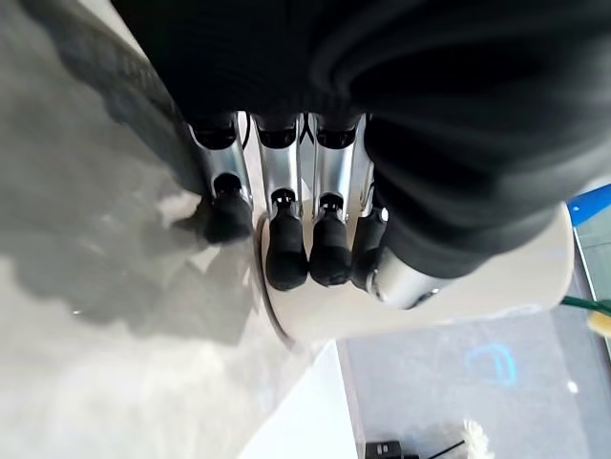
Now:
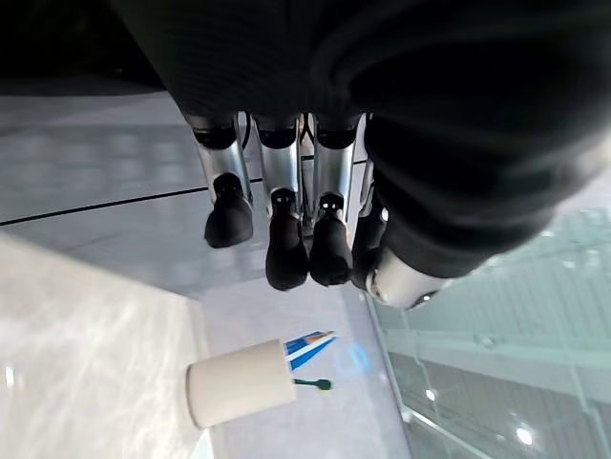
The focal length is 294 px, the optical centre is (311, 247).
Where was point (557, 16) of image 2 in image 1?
on the gripper
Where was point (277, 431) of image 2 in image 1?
[406, 359]
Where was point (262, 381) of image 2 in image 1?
hidden
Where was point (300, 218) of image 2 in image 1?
moved
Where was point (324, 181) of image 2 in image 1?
moved
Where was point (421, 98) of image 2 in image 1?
on the gripper
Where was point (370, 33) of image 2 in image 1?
on the gripper
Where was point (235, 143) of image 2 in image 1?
on the gripper
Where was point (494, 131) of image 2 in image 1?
on the gripper
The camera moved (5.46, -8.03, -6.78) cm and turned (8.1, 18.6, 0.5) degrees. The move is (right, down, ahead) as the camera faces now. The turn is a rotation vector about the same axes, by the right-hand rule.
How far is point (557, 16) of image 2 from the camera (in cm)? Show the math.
In image 1: it moves with the camera, so can't triangulate
Depth ≈ 3.4 cm
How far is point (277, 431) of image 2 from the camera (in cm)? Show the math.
In image 1: (406, 359)
Lens distortion: small
With the camera's turn undone = (406, 359) rotated by (-8.1, -18.6, -0.5) degrees = (311, 402)
Shift in x = 311 - 277 = 34 px
Pixels from centre = 311 - 311 = 0 px
Depth = (focal length · move right - pixels from centre · move ahead) / shift = (294 · 5.46 - 0 · (-6.78)) / 34 = (1605.24 - 0) / 34 = 1605.24 / 34 = 47.2 cm
